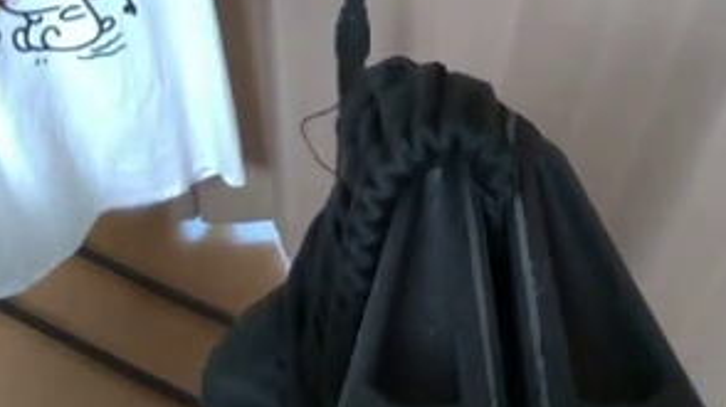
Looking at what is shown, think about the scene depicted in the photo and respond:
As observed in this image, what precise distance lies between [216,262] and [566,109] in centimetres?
82.1

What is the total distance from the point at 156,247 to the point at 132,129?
1.700 feet

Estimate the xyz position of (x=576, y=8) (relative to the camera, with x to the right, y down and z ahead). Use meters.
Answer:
(0.256, -0.231, 0.945)

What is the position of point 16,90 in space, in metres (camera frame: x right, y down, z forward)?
(-0.411, -0.136, 1.000)

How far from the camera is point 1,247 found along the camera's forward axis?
43.14 inches

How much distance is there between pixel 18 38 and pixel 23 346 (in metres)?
0.700

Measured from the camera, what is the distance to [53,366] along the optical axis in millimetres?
1452

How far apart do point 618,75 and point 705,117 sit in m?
0.118

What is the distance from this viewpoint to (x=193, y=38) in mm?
1096

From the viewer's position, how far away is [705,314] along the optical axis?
3.999 ft

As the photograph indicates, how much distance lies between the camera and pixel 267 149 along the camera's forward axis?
4.580 feet

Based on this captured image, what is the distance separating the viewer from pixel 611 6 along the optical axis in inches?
36.00

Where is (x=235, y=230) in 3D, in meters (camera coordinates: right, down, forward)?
(-0.251, 0.055, 1.671)

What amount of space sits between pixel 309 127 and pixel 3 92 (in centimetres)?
46.7

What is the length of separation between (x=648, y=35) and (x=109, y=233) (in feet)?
3.692

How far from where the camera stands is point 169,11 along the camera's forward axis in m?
1.053

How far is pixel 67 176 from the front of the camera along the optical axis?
3.733 ft

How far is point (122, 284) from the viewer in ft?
5.141
